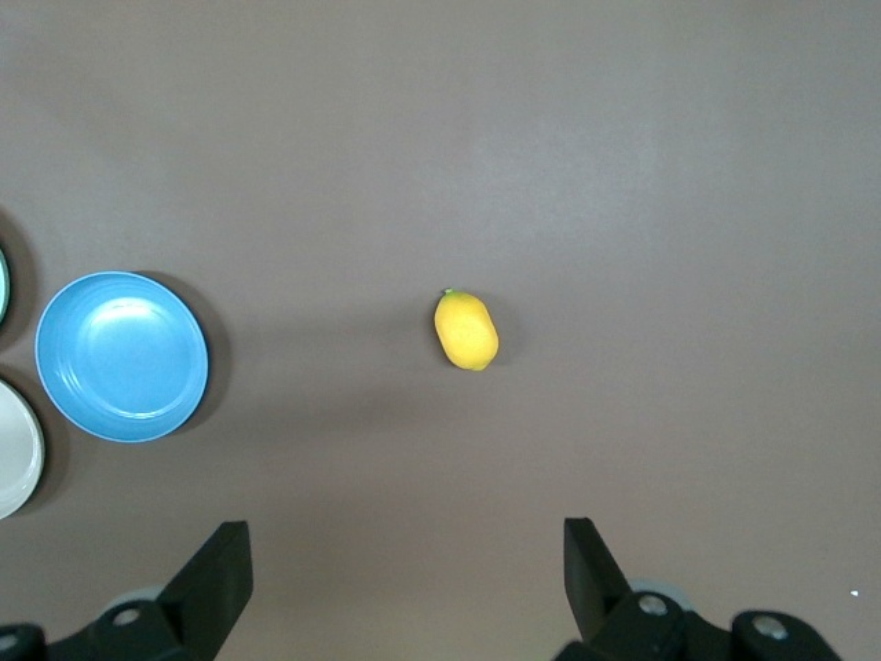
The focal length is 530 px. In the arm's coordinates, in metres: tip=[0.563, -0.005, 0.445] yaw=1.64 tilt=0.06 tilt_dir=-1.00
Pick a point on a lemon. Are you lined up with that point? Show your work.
Lemon: at (465, 331)
Going straight down, the gripper lands at: (450, 334)
Gap right in the picture ≈ 0.015 m
Gap up in the picture ≈ 0.004 m
Picture right, in the arm's axes = (cos(yaw), sin(yaw)) = (cos(1.64), sin(1.64)) = (-0.069, 0.998)
Picture up, in the arm's axes = (-sin(yaw), cos(yaw)) = (-0.998, -0.069)
Move = gap right × picture right + gap up × picture up = 0.015 × (-0.069, 0.998) + 0.004 × (-0.998, -0.069) = (-0.005, 0.015) m
Goal = tip + move = (0.563, -0.005) + (-0.005, 0.015) = (0.558, 0.010) m
Distance to move = √((-0.005)² + 0.015²) = 0.016 m
Lined up (within 0.02 m)? 0.016 < 0.02, so yes
